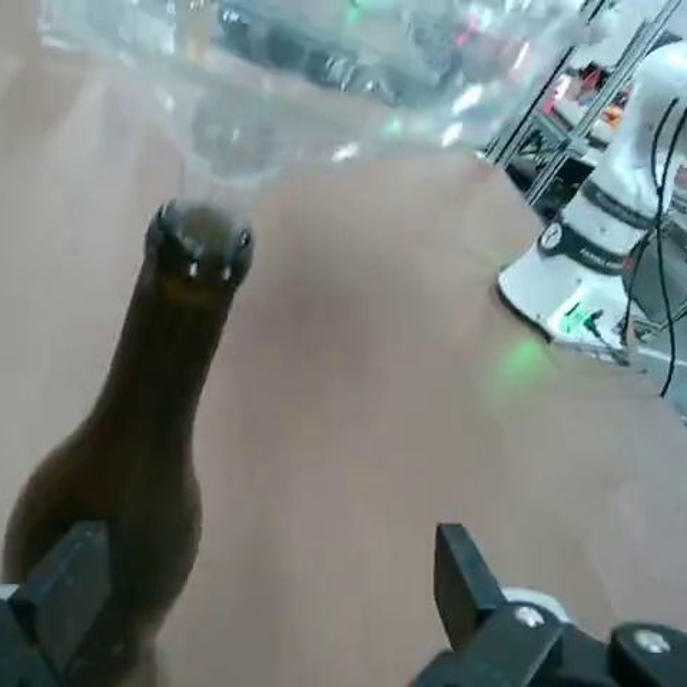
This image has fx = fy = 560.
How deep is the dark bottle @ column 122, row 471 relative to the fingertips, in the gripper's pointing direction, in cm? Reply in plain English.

4.6 cm in the pointing direction.

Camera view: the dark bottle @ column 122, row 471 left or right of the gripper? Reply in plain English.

The dark bottle @ column 122, row 471? left.

